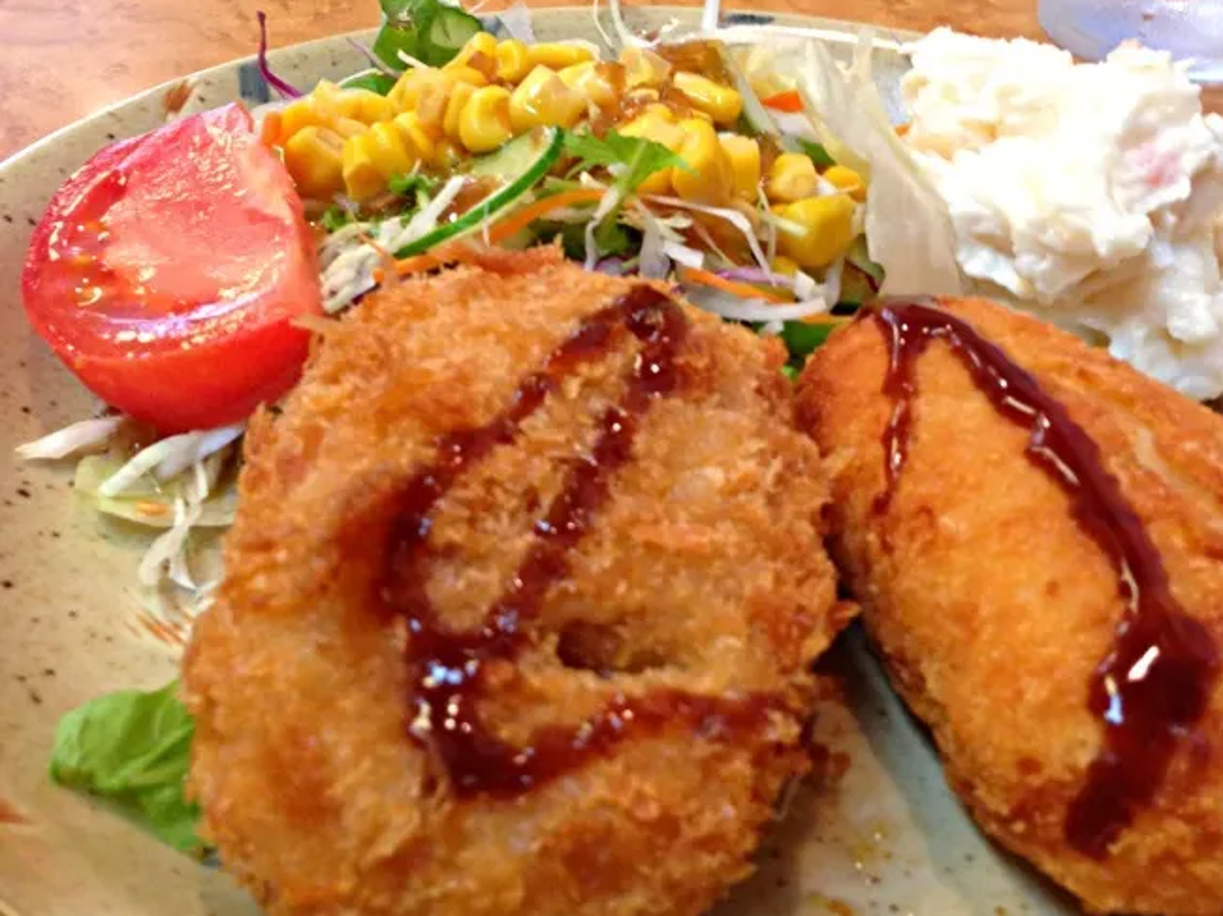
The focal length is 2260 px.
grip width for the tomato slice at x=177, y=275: 4.1 centimetres
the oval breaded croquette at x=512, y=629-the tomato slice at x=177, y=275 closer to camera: The oval breaded croquette
